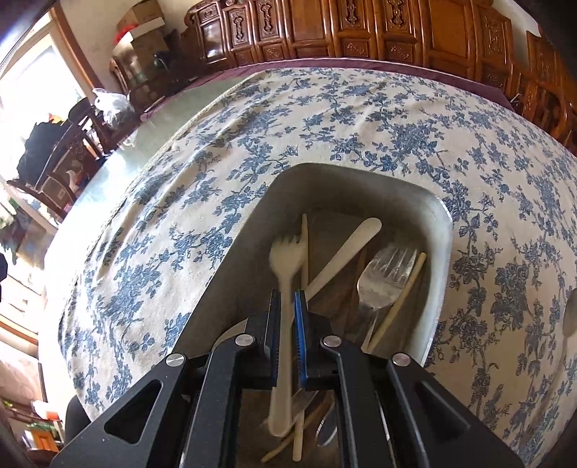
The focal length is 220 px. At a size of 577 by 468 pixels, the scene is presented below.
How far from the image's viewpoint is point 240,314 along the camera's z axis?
0.511ft

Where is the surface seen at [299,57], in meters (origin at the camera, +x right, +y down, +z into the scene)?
(0.066, -1.026, 0.907)

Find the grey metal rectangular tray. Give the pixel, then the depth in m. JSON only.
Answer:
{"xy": [441, 252], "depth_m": 0.112}

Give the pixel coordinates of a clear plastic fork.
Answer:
[386, 273]

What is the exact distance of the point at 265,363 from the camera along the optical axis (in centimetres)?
7.1

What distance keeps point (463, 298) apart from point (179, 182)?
34.6cm

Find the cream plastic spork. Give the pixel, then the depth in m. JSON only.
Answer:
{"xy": [284, 273], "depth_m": 0.154}

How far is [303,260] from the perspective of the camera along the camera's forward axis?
6.46 inches

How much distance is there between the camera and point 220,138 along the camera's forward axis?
30.2 centimetres

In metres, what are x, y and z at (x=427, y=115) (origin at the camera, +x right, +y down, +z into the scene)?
(0.212, -0.194, 0.245)

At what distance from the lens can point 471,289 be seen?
0.419ft

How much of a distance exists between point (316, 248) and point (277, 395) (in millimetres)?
114

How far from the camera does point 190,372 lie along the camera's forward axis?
0.061m

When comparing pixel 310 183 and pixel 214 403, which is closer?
pixel 214 403

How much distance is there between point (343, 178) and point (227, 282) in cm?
10.7

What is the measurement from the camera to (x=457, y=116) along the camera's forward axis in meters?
0.233

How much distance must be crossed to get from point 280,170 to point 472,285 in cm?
22.3

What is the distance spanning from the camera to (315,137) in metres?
0.258

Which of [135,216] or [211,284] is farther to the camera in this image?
[135,216]

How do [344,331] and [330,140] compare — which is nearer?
[344,331]
